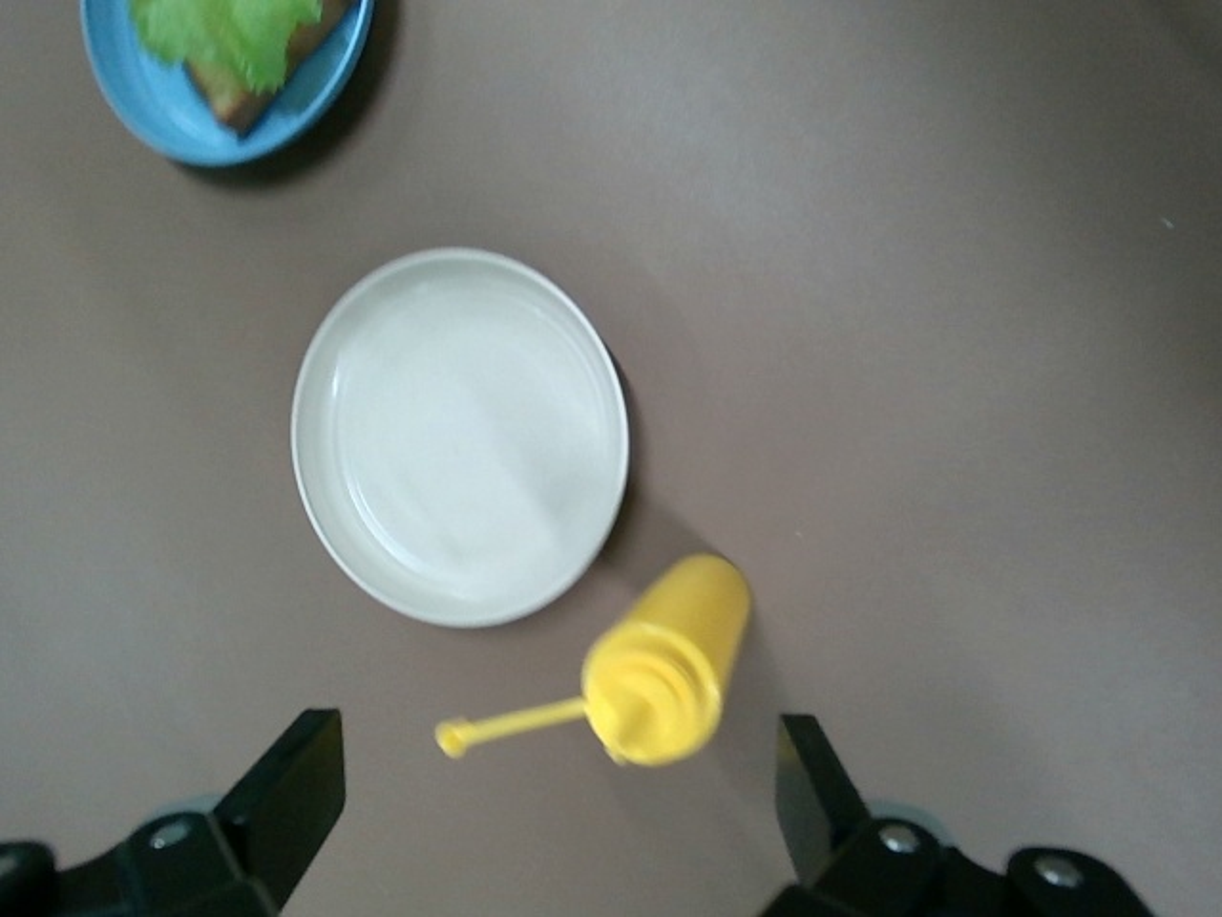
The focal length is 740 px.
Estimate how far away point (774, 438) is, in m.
0.37
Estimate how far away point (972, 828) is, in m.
0.35
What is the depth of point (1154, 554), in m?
0.33
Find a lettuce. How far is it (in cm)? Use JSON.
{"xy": [239, 37], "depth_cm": 40.1}
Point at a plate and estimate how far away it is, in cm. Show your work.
Location: (461, 419)
Edge pixels: (460, 249), (460, 625)
Size in the image = 625 - 249 = 376 px
Physical size ~ 19.9 cm
Depth = focal length * physical size / size in the image = 740 * 19.9 / 376 = 39.2 cm
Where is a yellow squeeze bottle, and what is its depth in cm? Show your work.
Location: (655, 673)
Edge pixels: (587, 654), (661, 763)
Size in the image = sqrt((661 - 587)**2 + (763 - 654)**2) = 132 px
Physical size ~ 4.4 cm
Depth = focal length * physical size / size in the image = 740 * 4.4 / 132 = 24.7 cm
